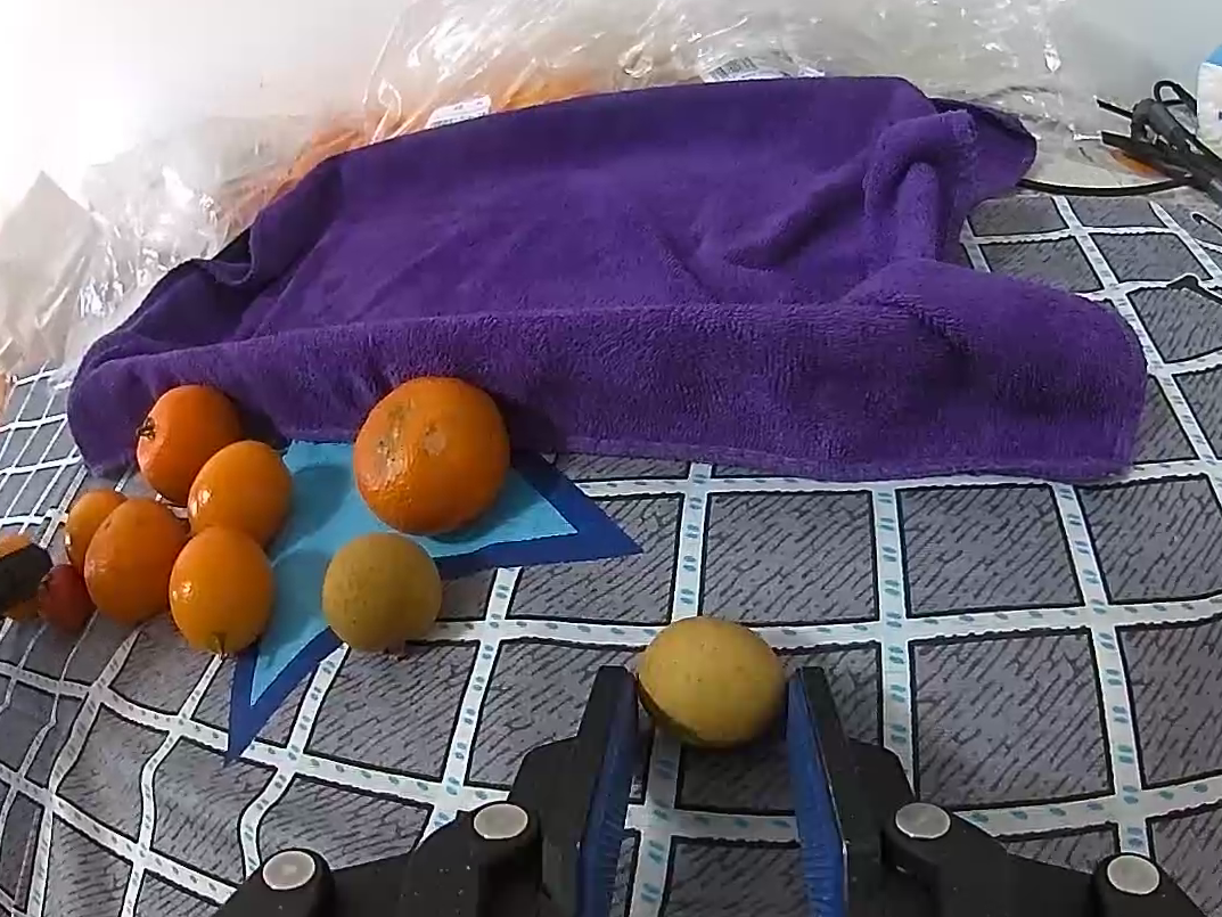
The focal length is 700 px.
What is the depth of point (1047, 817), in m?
0.101
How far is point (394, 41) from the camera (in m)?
0.356
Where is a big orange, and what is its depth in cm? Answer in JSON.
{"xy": [434, 441], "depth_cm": 15.4}
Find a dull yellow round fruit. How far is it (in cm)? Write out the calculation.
Pixel: (712, 682)
Opposite edges: (656, 637), (768, 727)
Size in pixels = sqrt((768 - 656)^2 + (727 - 637)^2) = 144 px
Actual size ≈ 2.4 cm
Depth = focal length * actual size / size in pixels = 700 * 2.4 / 144 = 11.7 cm
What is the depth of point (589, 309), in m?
0.155
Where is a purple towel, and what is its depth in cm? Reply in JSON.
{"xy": [694, 271], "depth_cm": 21.7}
